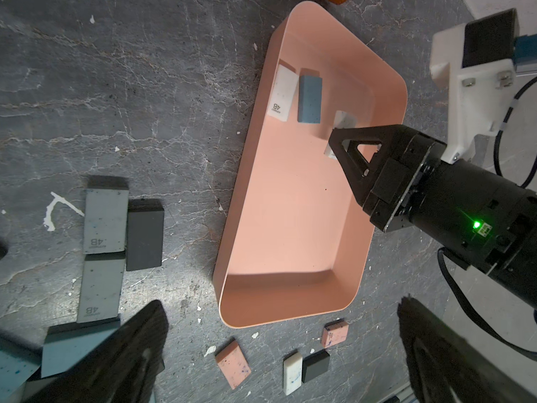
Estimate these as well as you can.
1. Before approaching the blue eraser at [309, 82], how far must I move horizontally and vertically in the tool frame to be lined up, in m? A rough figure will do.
right by 0.03 meters and up by 0.06 meters
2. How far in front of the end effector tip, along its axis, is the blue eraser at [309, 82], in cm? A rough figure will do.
~19 centimeters
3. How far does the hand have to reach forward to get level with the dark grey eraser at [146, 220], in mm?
~87 millimeters
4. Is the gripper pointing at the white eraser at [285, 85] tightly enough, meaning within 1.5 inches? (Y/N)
N
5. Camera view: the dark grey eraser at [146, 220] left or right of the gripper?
left
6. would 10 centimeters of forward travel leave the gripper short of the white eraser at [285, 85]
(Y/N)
Y
